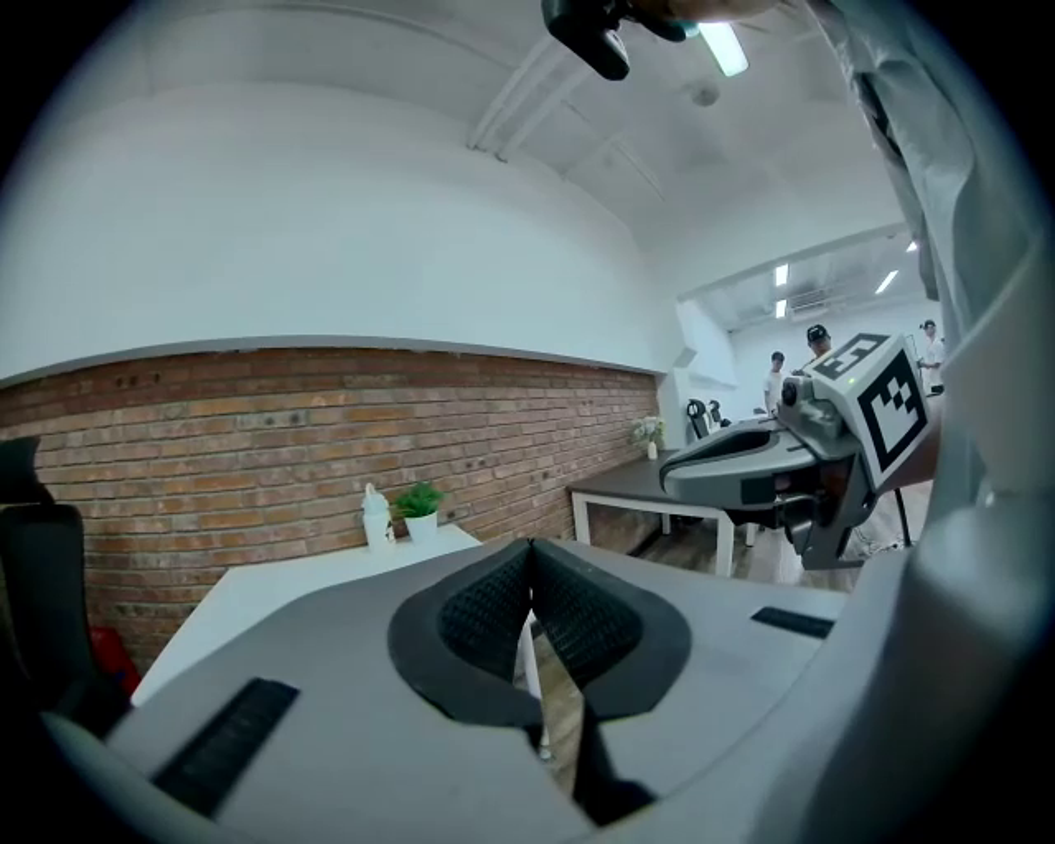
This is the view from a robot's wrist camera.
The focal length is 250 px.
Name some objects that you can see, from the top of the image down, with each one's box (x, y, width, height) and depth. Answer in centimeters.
green potted plant: [631, 417, 33, 43]; 162.8 cm
green potted plant: [394, 483, 49, 59]; 74.5 cm
white bottle: [363, 483, 33, 69]; 66.7 cm
white flower vase: [406, 513, 32, 31]; 74.0 cm

